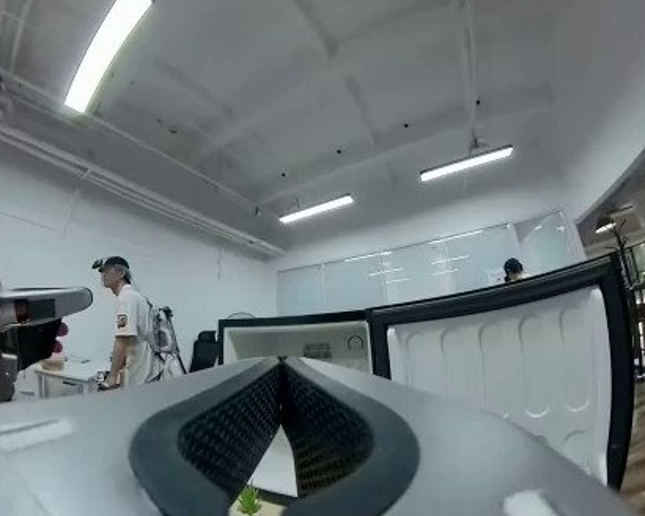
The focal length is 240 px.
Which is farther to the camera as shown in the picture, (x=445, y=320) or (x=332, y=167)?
(x=332, y=167)

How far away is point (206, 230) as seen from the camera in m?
4.035

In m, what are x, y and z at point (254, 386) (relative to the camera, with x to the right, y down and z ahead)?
(-0.025, 0.050, 0.083)

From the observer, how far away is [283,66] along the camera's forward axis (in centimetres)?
235.2

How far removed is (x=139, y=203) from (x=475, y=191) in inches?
238.40

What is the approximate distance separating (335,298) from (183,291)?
289.9 centimetres

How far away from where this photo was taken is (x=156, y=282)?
3.136m

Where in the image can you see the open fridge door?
(510,357)

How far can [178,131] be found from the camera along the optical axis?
288.7 cm

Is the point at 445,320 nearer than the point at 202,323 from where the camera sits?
Yes

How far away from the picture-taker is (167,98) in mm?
2334

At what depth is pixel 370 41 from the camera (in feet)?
7.058

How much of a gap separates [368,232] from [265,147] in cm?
270.5

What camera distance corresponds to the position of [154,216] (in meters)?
3.302

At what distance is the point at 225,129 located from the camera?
309.7cm

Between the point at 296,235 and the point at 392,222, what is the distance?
2.240 meters

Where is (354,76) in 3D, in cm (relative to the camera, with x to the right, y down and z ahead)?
(47.2, -229.7, 259.5)
